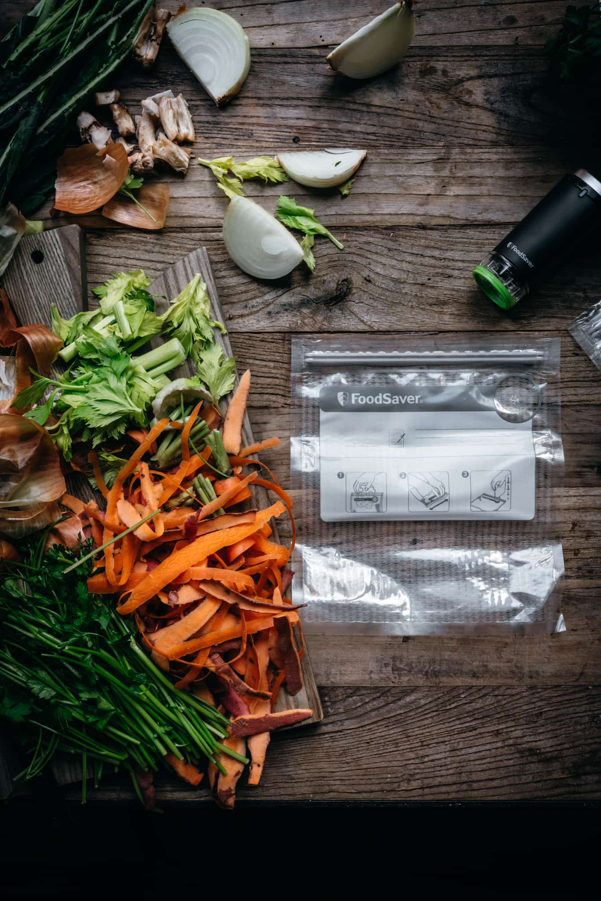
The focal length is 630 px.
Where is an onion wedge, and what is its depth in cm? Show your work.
Pixel: (212, 49)
Endpoints: (186, 10), (238, 91)
Size in pixels = √((238 - 186)² + (91 - 10)²) = 96 px
True size ≈ 7.5 cm
Distance = focal length × true size / size in pixels = 630 × 7.5 / 96 = 49.2 cm
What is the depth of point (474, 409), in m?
0.504
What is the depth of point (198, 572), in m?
0.446
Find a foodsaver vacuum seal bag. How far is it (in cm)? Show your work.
Pixel: (426, 484)
Endpoints: (413, 335), (440, 632)
Size in pixels = √((440 - 413)² + (632 - 335)²) = 298 px
True size ≈ 24.1 cm
Distance = focal length × true size / size in pixels = 630 × 24.1 / 298 = 50.9 cm
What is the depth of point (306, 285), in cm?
50.5
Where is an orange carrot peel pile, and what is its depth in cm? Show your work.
Pixel: (207, 586)
Endpoints: (160, 420), (258, 780)
Size in pixels = √((258 - 160)² + (780 - 420)²) = 373 px
True size ≈ 27.3 cm
Distance = focal length × true size / size in pixels = 630 × 27.3 / 373 = 46.1 cm
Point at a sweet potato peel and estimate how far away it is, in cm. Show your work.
Pixel: (246, 601)
Endpoints: (198, 587), (305, 606)
Size in pixels = √((305 - 198)² + (606 - 587)²) = 109 px
True size ≈ 7.8 cm
Distance = focal length × true size / size in pixels = 630 × 7.8 / 109 = 45.1 cm
